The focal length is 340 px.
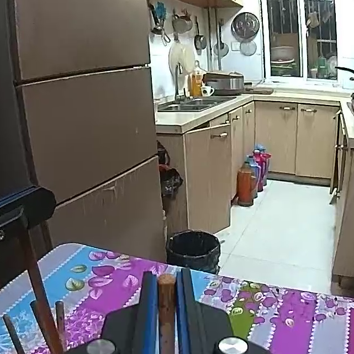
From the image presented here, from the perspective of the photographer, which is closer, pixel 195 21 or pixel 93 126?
pixel 93 126

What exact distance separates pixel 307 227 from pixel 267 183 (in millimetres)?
858

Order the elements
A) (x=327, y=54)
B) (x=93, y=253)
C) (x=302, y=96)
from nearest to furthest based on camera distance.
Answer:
1. (x=93, y=253)
2. (x=302, y=96)
3. (x=327, y=54)

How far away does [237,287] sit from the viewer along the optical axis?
57.8cm

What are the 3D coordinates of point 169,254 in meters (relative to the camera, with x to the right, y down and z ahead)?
(-0.035, 0.355, 1.533)

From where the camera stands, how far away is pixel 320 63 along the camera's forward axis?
306.4cm

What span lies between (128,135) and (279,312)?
801 mm

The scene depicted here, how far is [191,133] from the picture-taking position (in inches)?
68.30

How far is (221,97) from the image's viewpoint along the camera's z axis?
9.224 ft

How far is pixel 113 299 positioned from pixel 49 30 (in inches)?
27.12

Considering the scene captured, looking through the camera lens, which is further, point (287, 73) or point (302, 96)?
point (287, 73)

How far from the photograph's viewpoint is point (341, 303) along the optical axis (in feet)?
1.66

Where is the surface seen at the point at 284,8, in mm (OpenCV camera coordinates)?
(1091, -1704, 2999)

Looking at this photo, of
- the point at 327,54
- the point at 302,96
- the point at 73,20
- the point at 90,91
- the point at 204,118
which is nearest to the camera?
the point at 73,20

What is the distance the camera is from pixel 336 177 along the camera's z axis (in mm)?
2483

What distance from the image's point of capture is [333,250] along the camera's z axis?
71.48 inches

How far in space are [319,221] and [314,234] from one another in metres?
0.21

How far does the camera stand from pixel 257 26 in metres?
3.06

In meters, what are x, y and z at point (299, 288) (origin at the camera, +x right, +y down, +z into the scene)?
(0.649, 0.575, 1.640)

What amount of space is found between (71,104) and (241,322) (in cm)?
71.6

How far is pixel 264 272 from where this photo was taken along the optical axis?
1793mm

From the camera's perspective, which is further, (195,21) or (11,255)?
(195,21)

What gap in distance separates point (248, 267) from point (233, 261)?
0.345ft
